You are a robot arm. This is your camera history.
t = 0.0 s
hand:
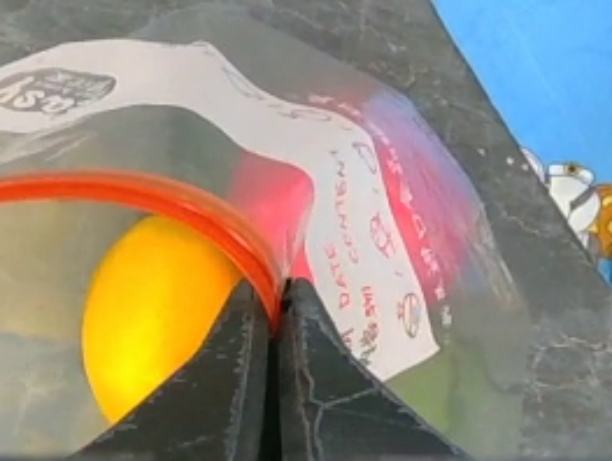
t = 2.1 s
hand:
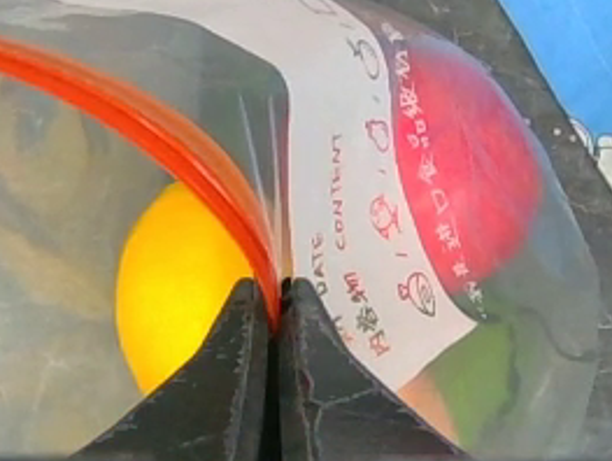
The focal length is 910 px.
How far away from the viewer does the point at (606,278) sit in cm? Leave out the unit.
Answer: 38.7
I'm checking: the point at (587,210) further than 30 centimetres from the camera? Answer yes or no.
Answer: Yes.
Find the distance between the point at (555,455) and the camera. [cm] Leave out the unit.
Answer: 38.3
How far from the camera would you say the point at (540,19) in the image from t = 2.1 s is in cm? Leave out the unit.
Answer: 38.3
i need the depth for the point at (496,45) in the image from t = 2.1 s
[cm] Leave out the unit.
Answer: 38.3
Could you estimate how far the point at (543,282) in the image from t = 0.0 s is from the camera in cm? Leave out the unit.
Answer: 40.8
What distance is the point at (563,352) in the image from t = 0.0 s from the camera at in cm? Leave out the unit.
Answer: 40.7
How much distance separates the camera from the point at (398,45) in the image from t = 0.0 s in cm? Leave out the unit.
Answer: 40.6
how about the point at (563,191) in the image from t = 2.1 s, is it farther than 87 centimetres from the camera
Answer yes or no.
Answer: No.
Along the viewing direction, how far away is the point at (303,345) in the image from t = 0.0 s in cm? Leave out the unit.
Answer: 11.2
